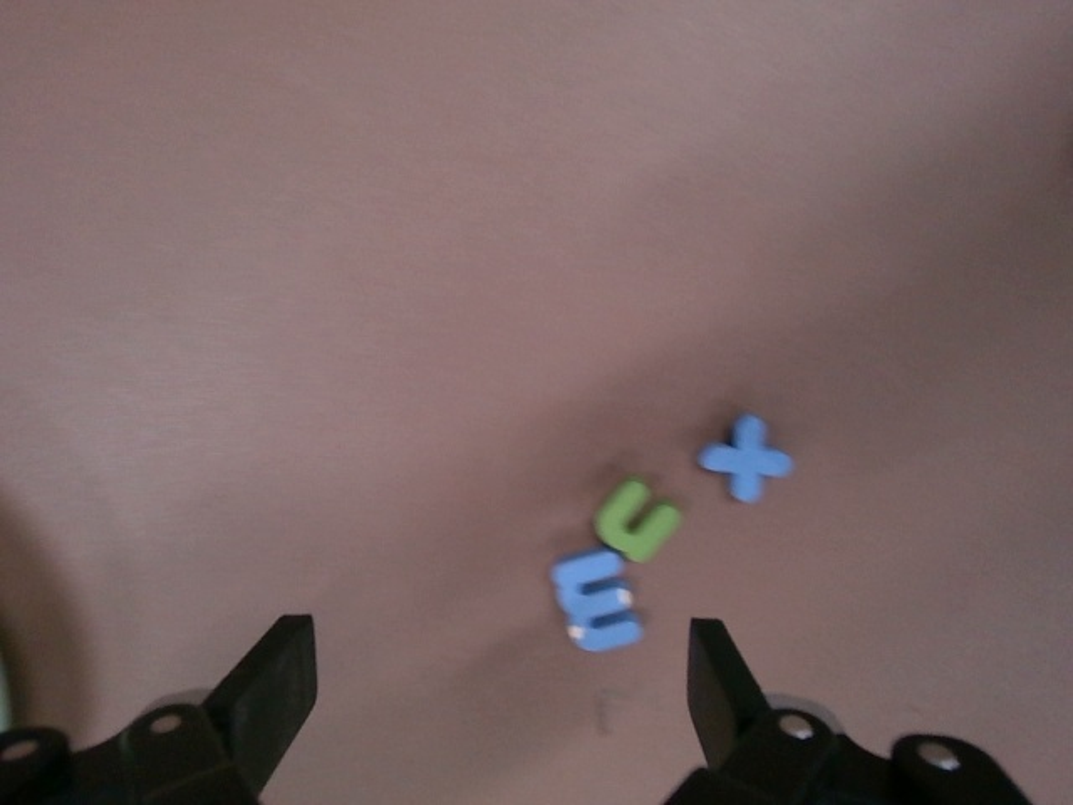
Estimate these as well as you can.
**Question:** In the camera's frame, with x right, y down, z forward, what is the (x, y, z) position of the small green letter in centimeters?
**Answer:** [3.5, 4.0, 23.2]

